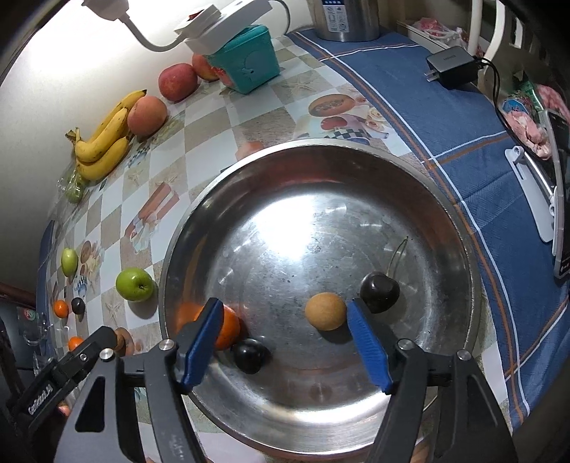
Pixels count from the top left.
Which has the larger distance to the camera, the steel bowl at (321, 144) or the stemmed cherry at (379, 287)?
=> the steel bowl
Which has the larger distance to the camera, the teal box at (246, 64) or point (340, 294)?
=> the teal box at (246, 64)
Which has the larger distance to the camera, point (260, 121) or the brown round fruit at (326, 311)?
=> point (260, 121)
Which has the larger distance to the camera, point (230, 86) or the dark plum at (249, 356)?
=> point (230, 86)
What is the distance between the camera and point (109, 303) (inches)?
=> about 8.7 inches
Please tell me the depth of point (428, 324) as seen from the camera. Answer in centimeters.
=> about 12.6 centimeters
